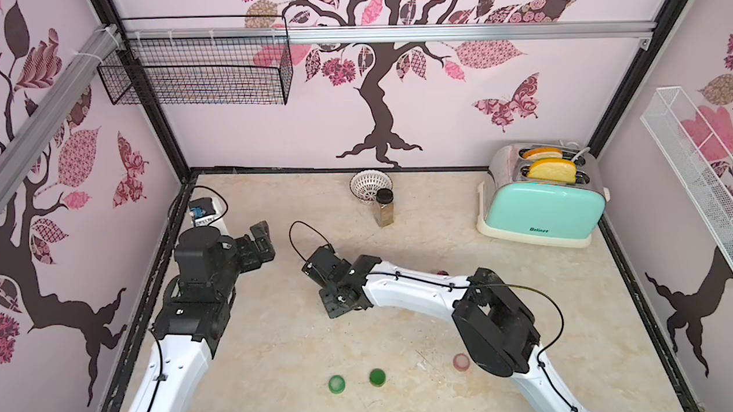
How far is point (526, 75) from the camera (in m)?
1.050
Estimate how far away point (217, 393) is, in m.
0.838
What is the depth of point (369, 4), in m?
0.915
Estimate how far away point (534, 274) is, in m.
1.011
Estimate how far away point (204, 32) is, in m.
0.916
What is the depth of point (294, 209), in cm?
115.8
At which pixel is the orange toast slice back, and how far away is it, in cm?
(538, 153), 98.8 cm
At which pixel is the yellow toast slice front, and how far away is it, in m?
(558, 170), 0.953 m
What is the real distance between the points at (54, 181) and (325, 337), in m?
0.603
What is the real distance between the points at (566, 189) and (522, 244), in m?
0.182
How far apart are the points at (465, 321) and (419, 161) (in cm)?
76.3
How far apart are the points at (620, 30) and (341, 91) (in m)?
0.783
